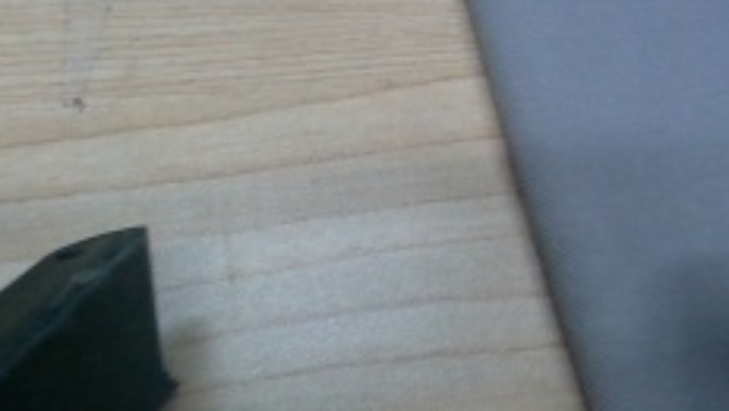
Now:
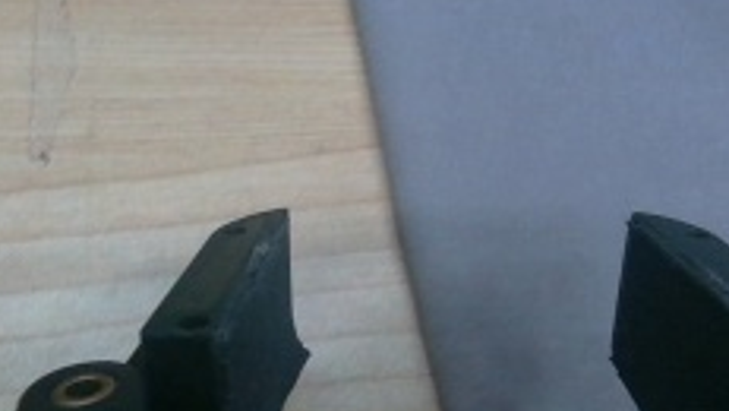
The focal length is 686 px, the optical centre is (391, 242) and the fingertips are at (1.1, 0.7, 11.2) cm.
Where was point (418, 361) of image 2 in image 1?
[534, 330]
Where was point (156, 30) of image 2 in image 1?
out of view
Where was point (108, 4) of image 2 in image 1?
out of view
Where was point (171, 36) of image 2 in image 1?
out of view
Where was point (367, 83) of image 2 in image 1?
[456, 6]
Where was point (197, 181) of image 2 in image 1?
[249, 125]
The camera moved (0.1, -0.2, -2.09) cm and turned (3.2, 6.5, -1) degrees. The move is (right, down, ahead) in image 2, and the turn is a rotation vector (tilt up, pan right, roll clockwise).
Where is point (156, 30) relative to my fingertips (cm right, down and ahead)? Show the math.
In image 1: out of view, so can't triangulate
Estimated depth ≈ 15.2 cm
Right of the camera = (x − centre x) × depth / focal length = (156 − 391) × 15.2 / 686 = -5.2 cm
Down from the camera = (y − centre y) × depth / focal length = (30 − 242) × 15.2 / 686 = -4.7 cm
From the fingertips = (right, down, depth) − fingertips = (-5.2, -4.7, 15.2) − (1.1, 0.7, 11.2) = (-6.3, -5.4, 4.0) cm
Between the fingers? no
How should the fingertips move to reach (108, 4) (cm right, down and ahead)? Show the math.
In image 1: out of view, so can't triangulate
Estimated depth ≈ 15.4 cm
Right of the camera = (x − centre x) × depth / focal length = (108 − 391) × 15.4 / 686 = -6.4 cm
Down from the camera = (y − centre y) × depth / focal length = (4 − 242) × 15.4 / 686 = -5.3 cm
From the fingertips = (right, down, depth) − fingertips = (-6.4, -5.3, 15.4) − (1.1, 0.7, 11.2) = (-7.5, -6.0, 4.2) cm
Between the fingers? no
